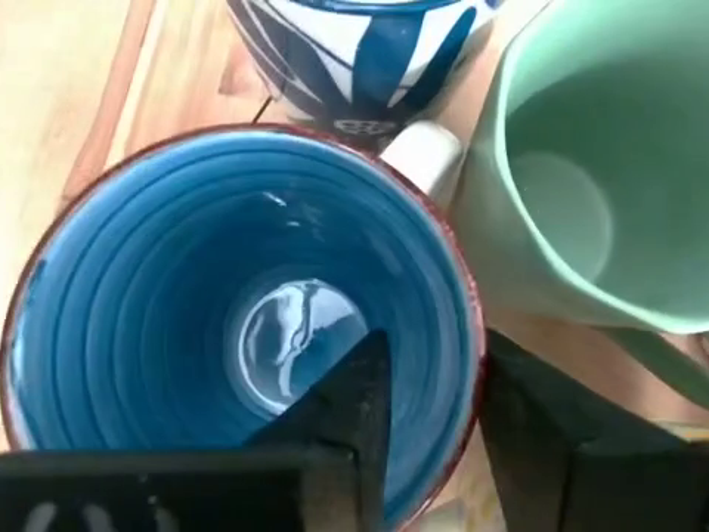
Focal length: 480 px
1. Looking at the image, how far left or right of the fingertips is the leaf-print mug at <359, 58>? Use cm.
left: 1.9 cm
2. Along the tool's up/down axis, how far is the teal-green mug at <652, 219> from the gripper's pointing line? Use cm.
up: 1.2 cm
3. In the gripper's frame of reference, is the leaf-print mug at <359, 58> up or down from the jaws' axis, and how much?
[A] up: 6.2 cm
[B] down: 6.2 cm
A
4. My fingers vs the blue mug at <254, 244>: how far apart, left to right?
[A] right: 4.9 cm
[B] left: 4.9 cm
B
